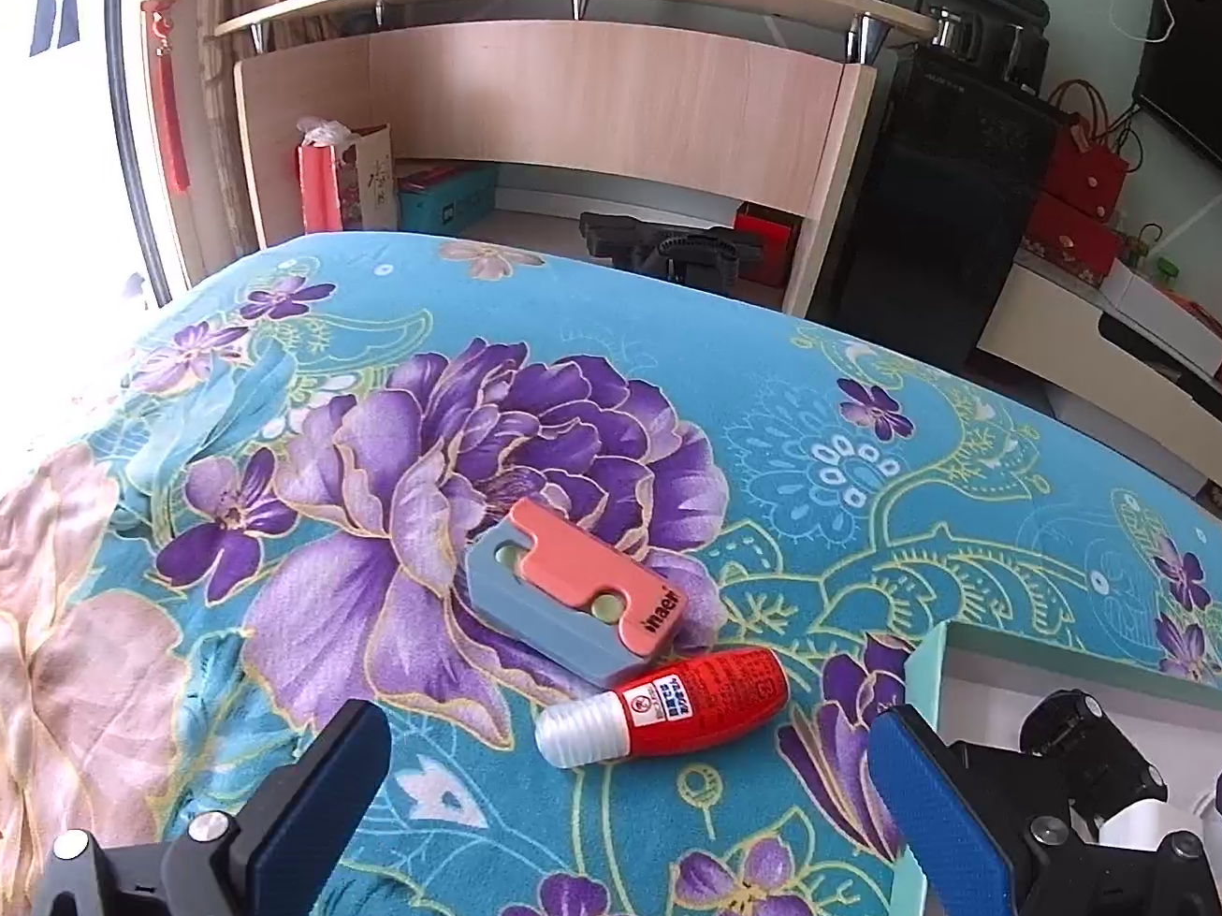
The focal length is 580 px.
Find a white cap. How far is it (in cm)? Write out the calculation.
Position in the image: (579, 732)
Endpoints: (537, 743), (626, 721)
Size in pixels = sqrt((626 - 537)^2 + (743 - 721)^2) = 92 px
Actual size: about 2.6 cm
Distance from the camera = focal length * actual size / size in pixels = 580 * 2.6 / 92 = 16.4 cm
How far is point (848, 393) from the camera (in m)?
0.288
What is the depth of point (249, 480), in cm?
21.0
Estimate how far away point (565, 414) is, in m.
0.259
